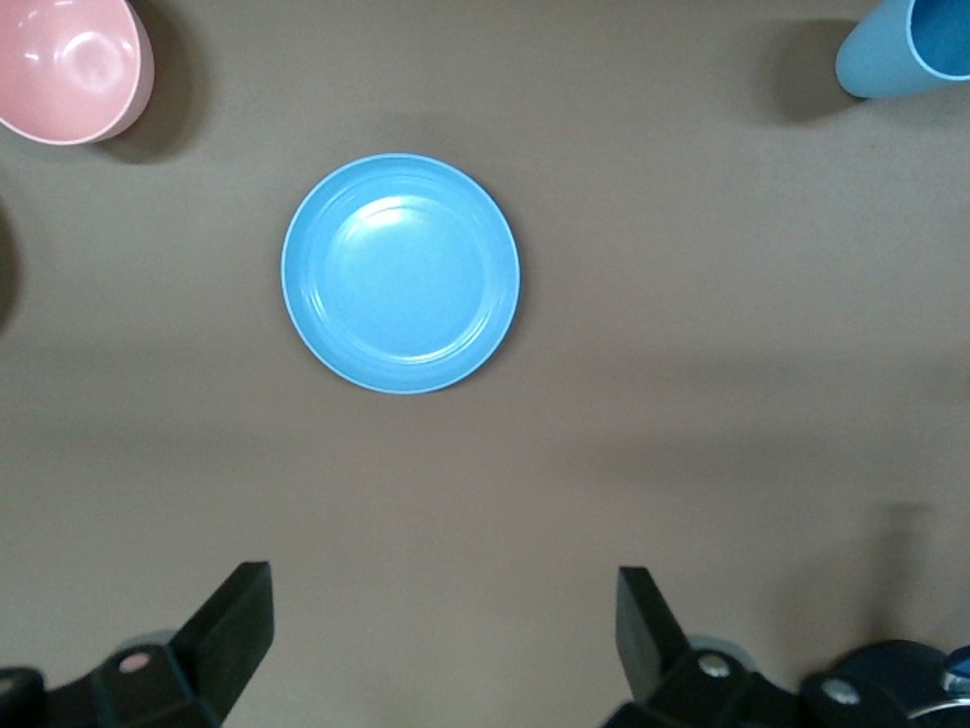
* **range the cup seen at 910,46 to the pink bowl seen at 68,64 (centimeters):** 62
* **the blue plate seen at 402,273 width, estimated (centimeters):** 20
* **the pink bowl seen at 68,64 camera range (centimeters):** 47
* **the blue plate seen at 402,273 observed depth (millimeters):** 506
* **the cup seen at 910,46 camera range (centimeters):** 39
